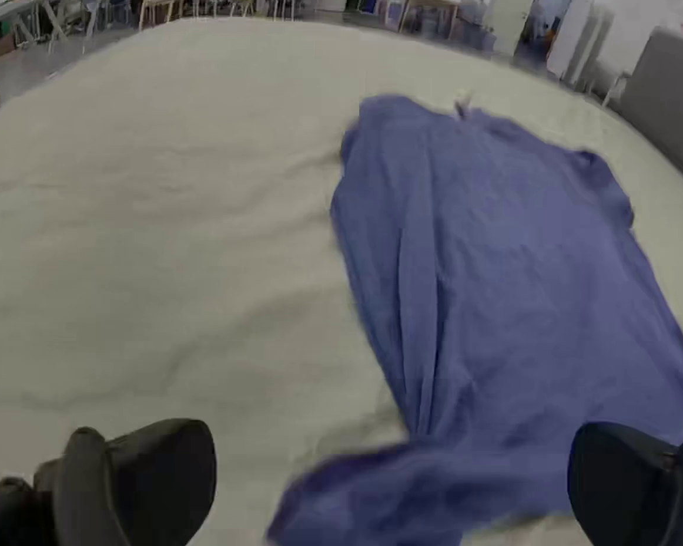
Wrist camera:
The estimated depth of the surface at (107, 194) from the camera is 263 millimeters.
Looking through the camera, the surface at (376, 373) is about 190 millimeters away.
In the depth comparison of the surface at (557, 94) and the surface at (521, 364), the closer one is the surface at (521, 364).
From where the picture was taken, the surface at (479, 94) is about 604 millimeters away.
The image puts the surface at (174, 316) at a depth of 195 millimeters.
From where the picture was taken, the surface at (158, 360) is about 177 millimeters away.
